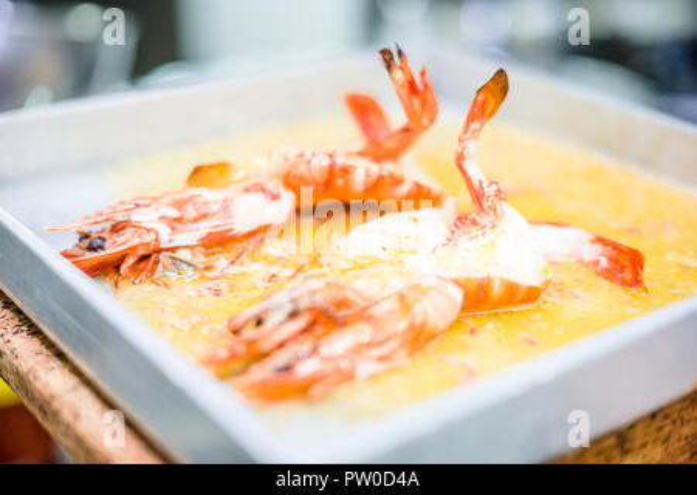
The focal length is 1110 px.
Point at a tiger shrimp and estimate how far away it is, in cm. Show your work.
Pixel: (401, 283)
Edges: (216, 370), (581, 231)
Size in the image = √((581 - 216)² + (370 - 231)²) = 391 px
True size ≈ 15.6 cm
Distance from the camera = focal length · true size / size in the image = 1110 · 15.6 / 391 = 44.3 cm
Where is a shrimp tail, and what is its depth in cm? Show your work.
Pixel: (408, 99)
Edges: (374, 160), (411, 68)
Size in the image = √((411 - 374)² + (160 - 68)²) = 99 px
True size ≈ 5.1 cm
Distance from the camera = focal length · true size / size in the image = 1110 · 5.1 / 99 = 57.2 cm
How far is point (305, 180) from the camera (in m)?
0.547
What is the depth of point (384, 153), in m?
0.573
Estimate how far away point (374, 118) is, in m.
0.580
